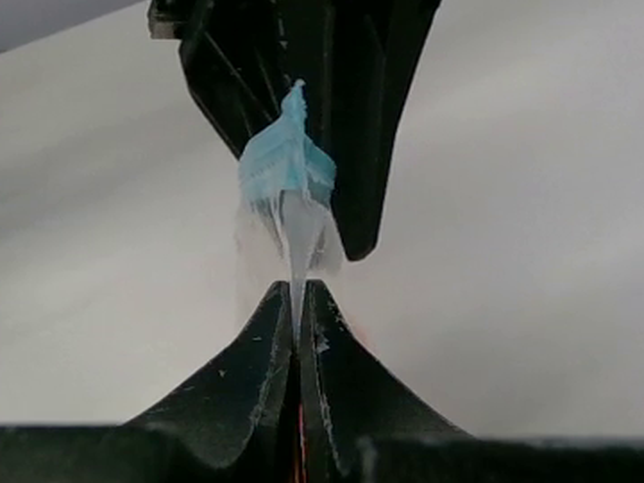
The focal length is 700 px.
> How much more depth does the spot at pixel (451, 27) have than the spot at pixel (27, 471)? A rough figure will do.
By about 581 mm.
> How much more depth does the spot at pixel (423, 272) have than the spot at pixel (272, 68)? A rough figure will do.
By about 221 mm.
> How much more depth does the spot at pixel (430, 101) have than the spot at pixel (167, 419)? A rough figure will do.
By about 471 mm.
